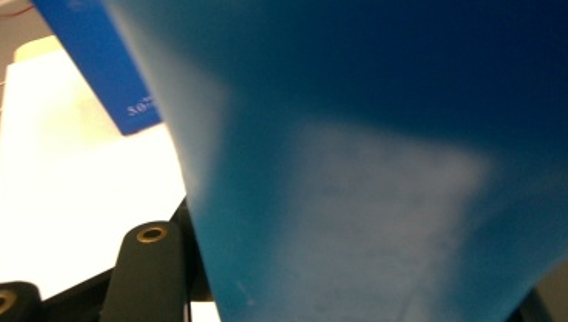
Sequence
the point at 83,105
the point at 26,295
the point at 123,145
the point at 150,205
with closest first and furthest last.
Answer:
1. the point at 26,295
2. the point at 150,205
3. the point at 123,145
4. the point at 83,105

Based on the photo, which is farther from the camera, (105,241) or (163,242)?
(105,241)

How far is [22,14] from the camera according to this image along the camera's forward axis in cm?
216.7

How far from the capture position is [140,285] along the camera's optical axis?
0.065 meters

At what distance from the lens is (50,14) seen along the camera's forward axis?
26.8 cm

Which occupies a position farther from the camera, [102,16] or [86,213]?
[86,213]

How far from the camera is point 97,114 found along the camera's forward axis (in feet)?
1.311

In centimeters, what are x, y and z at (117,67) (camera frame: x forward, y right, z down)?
(31.6, -15.7, -8.9)

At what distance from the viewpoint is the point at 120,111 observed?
1.142 ft

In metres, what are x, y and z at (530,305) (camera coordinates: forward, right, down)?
(0.061, 0.045, 0.026)

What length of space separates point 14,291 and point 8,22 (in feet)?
9.258

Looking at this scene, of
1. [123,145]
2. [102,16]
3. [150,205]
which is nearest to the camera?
[102,16]

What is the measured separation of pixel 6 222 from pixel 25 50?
1.074 feet

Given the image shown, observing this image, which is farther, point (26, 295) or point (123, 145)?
point (123, 145)

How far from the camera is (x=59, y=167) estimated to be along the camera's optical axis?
35.5 cm

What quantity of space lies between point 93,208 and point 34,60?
0.307 metres

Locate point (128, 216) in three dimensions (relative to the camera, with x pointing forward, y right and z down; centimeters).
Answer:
(31.2, -14.4, 5.1)

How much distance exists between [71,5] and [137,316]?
11.76 inches

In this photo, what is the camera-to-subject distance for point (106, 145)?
368 mm

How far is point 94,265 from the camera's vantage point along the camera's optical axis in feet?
0.939

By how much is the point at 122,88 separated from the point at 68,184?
0.112 meters

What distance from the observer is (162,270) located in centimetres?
7.0
